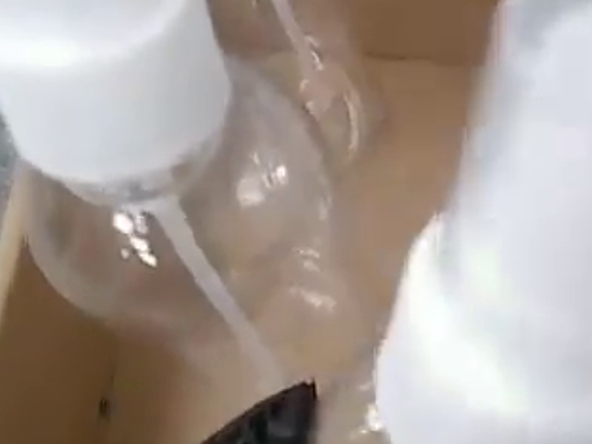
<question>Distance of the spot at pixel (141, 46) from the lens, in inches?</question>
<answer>3.6 in</answer>
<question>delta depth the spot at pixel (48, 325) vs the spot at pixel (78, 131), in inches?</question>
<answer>3.1 in</answer>
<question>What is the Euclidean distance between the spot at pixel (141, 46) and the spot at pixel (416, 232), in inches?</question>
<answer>5.1 in</answer>
